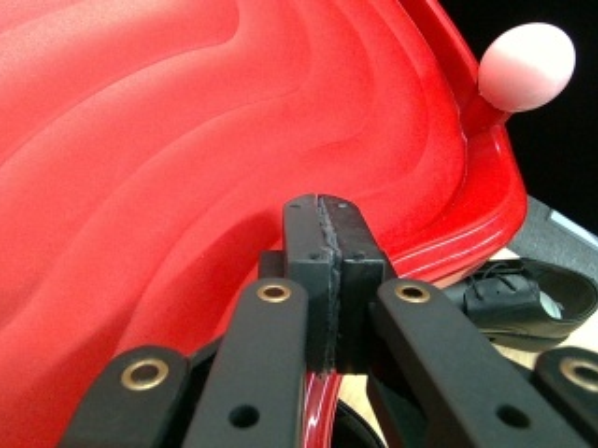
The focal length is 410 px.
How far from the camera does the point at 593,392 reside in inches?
2.18

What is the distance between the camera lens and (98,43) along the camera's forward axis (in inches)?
3.66

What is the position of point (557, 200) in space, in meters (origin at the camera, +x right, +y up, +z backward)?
(0.915, 0.083, -1.480)

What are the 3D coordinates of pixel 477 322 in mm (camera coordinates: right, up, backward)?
(187, -103, -436)

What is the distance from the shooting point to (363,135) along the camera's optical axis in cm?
14.1

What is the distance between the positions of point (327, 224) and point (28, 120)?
68 mm

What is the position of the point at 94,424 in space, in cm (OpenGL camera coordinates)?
(-2.5, -2.4, -4.7)

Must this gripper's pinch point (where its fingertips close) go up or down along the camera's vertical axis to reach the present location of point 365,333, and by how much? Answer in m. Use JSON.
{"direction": "down", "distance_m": 0.021}

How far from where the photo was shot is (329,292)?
8.1 cm

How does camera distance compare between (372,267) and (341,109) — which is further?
(341,109)

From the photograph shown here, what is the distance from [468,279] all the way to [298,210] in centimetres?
38.2

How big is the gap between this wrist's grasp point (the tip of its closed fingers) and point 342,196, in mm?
24

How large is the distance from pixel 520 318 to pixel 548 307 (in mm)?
34

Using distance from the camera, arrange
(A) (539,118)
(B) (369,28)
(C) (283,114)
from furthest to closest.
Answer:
(A) (539,118) → (B) (369,28) → (C) (283,114)

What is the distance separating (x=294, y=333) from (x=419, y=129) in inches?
4.70

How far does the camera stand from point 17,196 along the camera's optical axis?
78 mm

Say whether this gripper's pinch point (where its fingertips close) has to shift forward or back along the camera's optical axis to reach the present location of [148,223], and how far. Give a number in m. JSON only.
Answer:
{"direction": "back", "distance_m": 0.020}

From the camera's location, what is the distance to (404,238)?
13.9cm

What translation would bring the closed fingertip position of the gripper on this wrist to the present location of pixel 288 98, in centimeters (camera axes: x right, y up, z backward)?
(-0.7, 4.1, -1.2)

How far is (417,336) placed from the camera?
63mm

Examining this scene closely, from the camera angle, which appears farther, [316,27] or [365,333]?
[316,27]

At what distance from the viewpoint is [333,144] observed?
0.433 ft

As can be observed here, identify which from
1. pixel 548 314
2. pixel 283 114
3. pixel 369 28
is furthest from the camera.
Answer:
pixel 548 314

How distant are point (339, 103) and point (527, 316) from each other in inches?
15.60

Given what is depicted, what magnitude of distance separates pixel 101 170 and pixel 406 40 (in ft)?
0.436

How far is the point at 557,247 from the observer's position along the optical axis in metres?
1.505

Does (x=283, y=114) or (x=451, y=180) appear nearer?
(x=283, y=114)
